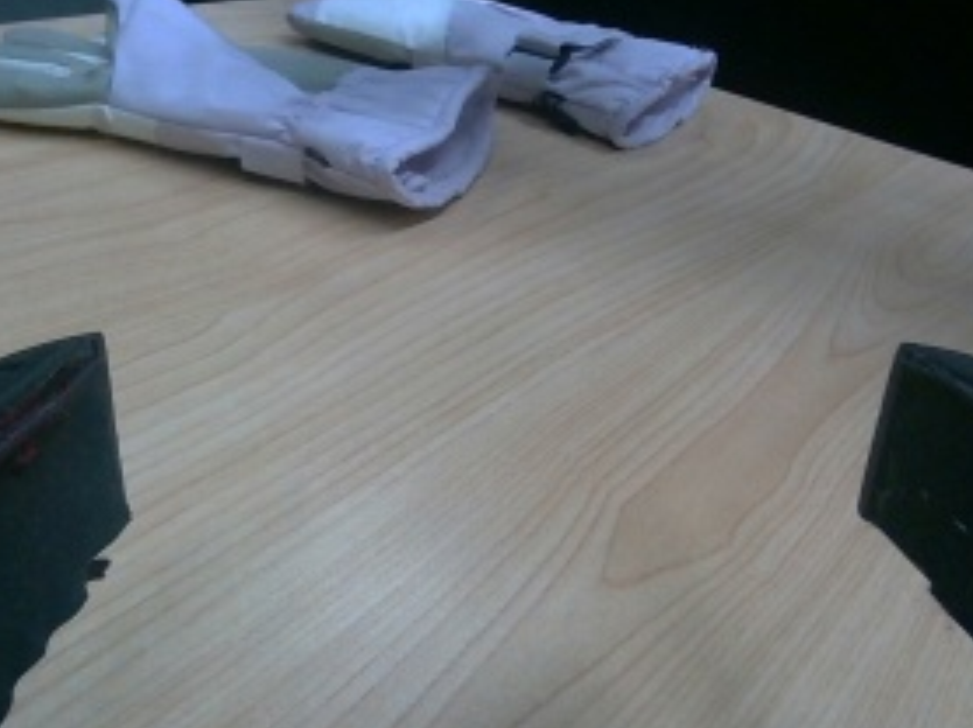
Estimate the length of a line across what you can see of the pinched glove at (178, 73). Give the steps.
Actual size ≈ 22.7 cm
Edges: (3, 39), (490, 136)
Size in pixels = √((490 − 3)² + (136 − 39)²) = 497 px
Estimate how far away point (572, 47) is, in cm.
38.5
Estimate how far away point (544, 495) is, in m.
0.18
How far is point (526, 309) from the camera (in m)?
0.25
